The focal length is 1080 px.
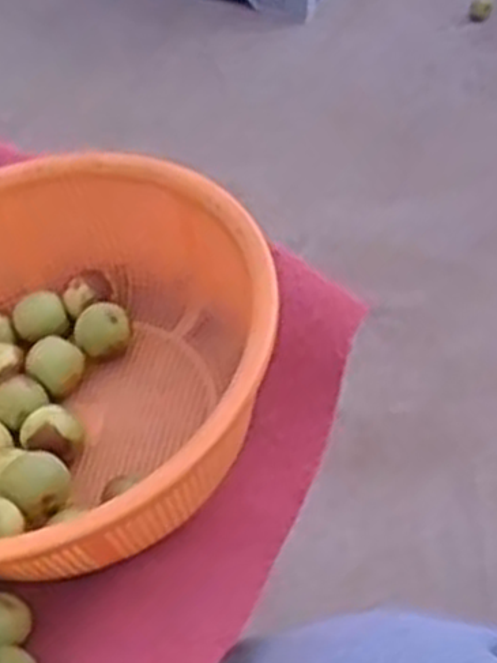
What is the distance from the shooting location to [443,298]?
4.709 feet

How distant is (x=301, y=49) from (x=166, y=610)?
111.1 centimetres

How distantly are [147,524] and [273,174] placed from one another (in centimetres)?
98.1

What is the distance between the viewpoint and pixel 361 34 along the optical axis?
4.921 ft

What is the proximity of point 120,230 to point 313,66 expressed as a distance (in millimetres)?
917

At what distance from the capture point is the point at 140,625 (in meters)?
0.537

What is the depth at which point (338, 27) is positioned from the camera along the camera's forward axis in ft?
4.944

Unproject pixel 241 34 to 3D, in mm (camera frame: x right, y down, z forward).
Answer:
(-6, -399, 1519)

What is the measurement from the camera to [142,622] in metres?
0.538

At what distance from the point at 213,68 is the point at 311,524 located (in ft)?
2.358

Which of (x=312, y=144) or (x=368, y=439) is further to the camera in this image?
(x=312, y=144)

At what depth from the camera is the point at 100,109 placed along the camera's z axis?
4.850 ft

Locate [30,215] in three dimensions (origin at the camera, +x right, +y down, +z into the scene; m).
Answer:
(-0.126, -0.066, 0.653)

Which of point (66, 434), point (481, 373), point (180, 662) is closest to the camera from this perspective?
point (180, 662)

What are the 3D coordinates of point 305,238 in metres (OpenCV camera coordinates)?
(0.077, -0.122, 1.453)

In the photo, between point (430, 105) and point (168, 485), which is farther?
point (430, 105)

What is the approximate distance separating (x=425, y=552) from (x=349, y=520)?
8.0 centimetres

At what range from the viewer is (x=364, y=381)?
1.147 m

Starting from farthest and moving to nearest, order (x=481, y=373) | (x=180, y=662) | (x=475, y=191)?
1. (x=475, y=191)
2. (x=481, y=373)
3. (x=180, y=662)

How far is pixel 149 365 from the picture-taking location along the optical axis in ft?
2.132

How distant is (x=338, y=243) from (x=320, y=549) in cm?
53.5

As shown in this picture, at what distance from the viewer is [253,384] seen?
1.699ft

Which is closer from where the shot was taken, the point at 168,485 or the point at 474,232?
the point at 168,485
